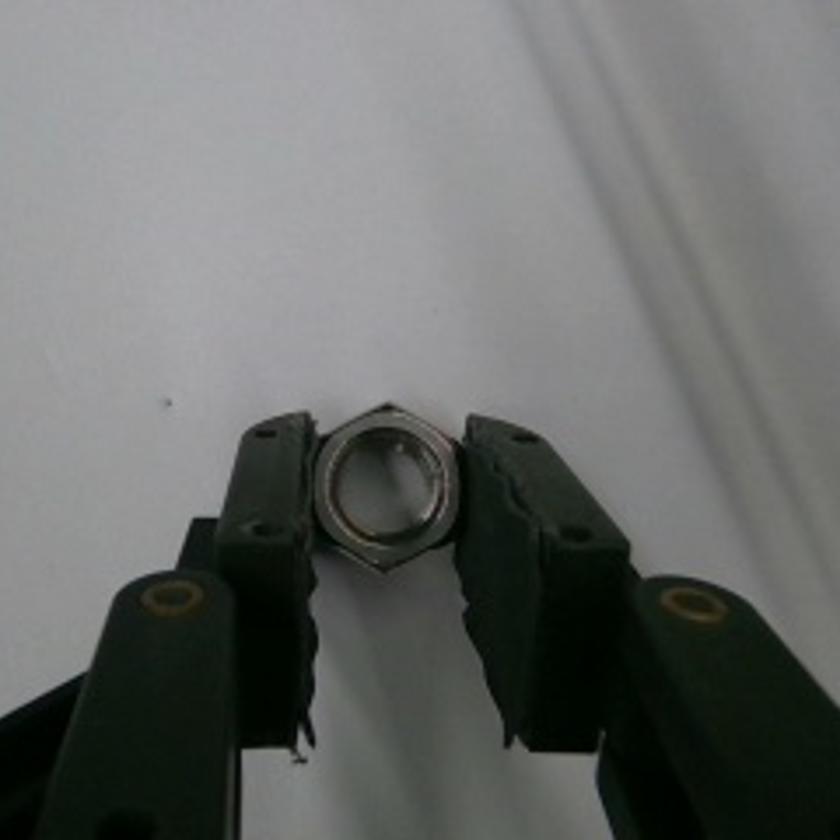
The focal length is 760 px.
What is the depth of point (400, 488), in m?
0.10
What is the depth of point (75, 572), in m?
0.12
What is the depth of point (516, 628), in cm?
7.5
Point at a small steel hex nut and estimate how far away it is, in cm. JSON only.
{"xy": [386, 428], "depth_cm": 9.3}
